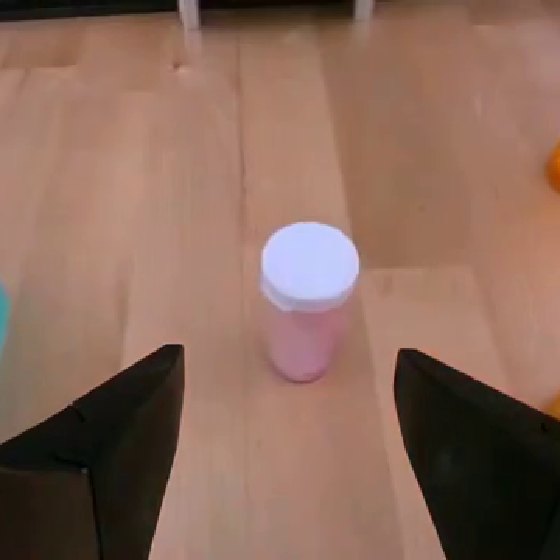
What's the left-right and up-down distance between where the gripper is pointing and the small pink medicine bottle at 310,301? 7mm right, 5mm up.
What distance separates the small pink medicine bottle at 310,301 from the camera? ~137mm.
